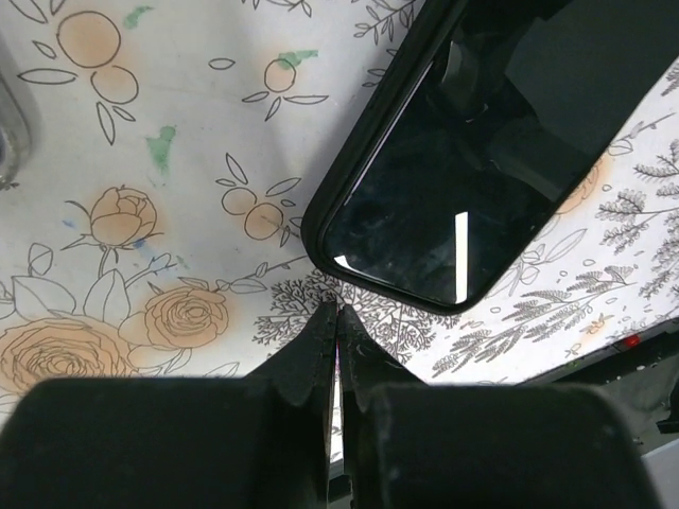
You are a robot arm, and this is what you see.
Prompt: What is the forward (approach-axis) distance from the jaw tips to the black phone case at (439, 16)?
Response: 3.4 centimetres

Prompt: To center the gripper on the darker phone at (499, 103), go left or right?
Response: Right

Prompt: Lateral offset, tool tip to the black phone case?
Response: 2.7 centimetres right

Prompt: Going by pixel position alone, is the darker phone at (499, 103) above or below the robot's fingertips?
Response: Above

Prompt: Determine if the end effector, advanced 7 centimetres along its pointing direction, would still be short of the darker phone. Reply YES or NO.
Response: NO

